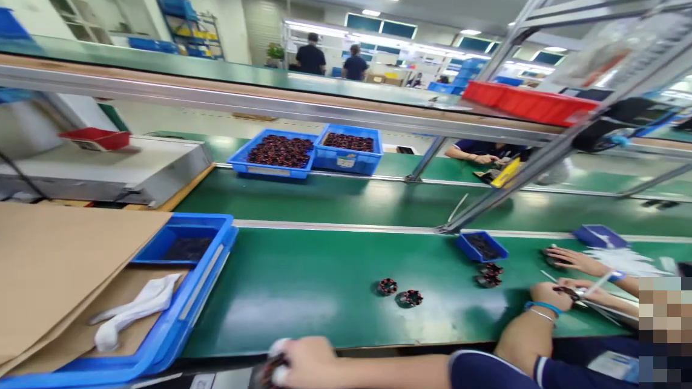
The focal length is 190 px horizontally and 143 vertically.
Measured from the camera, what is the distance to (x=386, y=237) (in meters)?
0.68

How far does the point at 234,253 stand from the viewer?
0.54m

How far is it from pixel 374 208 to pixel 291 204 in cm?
37.0

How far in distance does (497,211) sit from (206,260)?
1481 millimetres

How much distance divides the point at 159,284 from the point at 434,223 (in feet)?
3.12

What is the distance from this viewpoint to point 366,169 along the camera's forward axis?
103.4 cm

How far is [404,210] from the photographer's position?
900 millimetres

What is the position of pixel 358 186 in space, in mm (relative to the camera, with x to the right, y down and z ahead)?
(67, -55, 1008)

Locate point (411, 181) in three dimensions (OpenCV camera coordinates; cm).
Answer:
(36.3, -9.4, 108.1)

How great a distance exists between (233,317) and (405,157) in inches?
64.99

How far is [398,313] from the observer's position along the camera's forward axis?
50.3 centimetres

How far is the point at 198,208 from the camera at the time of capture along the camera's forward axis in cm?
67.3

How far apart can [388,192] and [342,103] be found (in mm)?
655

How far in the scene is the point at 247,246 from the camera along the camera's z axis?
1.815 feet

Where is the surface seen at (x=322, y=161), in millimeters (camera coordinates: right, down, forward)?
(-123, -228, 1009)

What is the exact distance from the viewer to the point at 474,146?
58.56 inches

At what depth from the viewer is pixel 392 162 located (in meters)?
1.63

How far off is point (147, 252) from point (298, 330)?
409 millimetres
